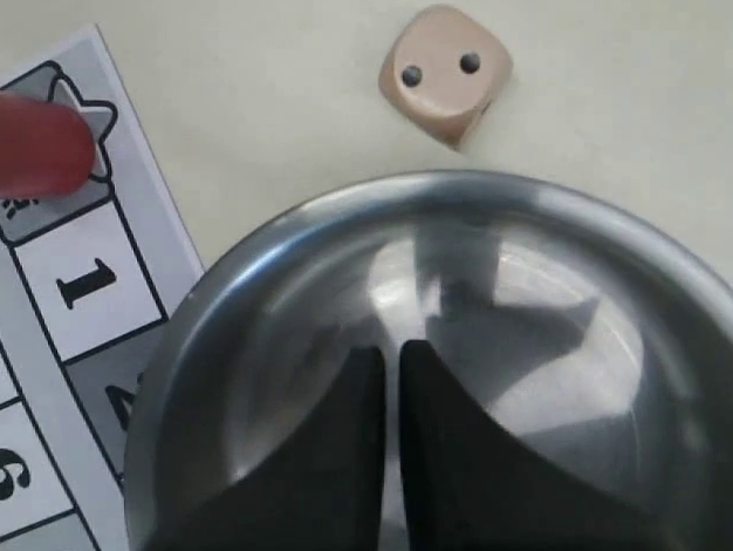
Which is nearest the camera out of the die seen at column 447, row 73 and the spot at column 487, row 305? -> die seen at column 447, row 73
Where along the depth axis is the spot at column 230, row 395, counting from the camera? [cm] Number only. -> 18.9
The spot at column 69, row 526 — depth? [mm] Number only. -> 225
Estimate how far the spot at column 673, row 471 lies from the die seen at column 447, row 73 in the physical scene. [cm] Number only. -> 13.5
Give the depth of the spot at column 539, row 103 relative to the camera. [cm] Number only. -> 17.8
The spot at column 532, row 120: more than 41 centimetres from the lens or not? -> nope
